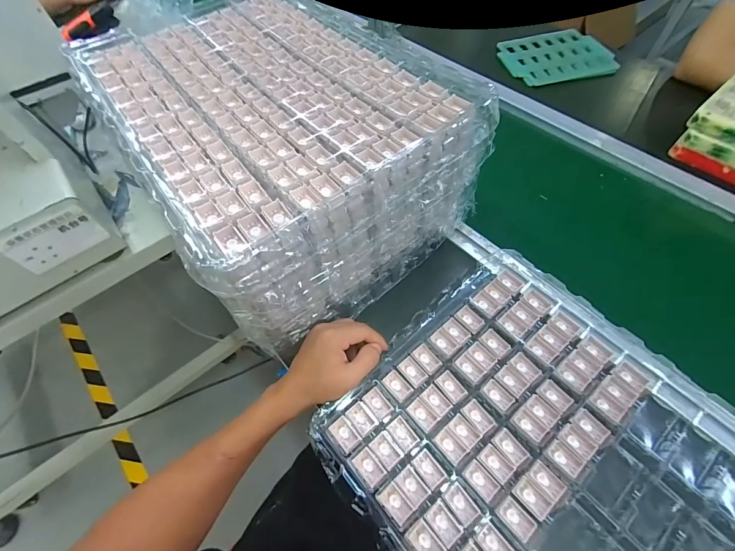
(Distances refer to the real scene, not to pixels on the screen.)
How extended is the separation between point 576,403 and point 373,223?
0.301m

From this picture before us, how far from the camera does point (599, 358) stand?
1.353 feet

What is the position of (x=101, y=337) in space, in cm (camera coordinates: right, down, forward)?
(-92.8, 21.5, 119.8)

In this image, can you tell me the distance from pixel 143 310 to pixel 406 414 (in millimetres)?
1108

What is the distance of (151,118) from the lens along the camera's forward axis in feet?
1.372

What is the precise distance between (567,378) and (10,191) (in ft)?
2.741

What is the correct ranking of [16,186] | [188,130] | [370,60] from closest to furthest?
[188,130] < [370,60] < [16,186]

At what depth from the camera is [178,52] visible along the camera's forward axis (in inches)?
19.59

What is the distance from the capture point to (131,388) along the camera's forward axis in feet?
3.766

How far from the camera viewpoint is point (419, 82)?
410mm

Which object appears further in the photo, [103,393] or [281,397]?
[103,393]

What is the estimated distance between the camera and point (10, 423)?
3.428 ft

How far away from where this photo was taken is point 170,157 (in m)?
0.375

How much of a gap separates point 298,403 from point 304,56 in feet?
1.486

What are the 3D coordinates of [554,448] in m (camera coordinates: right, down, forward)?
(0.198, 0.183, 0.363)

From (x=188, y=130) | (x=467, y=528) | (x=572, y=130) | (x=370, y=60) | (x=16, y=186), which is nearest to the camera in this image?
(x=467, y=528)

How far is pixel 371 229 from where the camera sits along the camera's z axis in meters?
0.393

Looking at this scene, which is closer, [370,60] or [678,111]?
[370,60]

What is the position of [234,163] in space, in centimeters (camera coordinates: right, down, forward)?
(-14.2, -11.9, 36.5)

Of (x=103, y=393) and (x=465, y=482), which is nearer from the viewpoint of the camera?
(x=465, y=482)

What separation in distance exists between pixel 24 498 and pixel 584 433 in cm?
137.3

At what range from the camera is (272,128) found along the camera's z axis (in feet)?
1.292

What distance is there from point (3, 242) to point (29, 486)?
0.871 m
